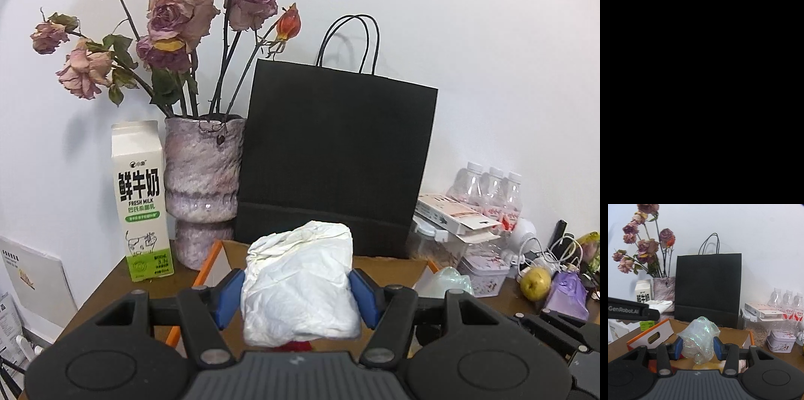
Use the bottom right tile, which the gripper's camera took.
Input: Quick one: depth of point x=674, y=362 (m)?
Output: 0.284 m.
Input: Quick one: depth of the box at x=666, y=330 (m)?
Output: 0.413 m.
Input: Quick one: depth of the tin at x=780, y=341 (m)?
Output: 0.320 m.
Input: Quick one: depth of point x=735, y=340 (m)?
Output: 0.379 m.
Input: Quick one: depth of point x=714, y=382 (m)?
Output: 0.045 m.
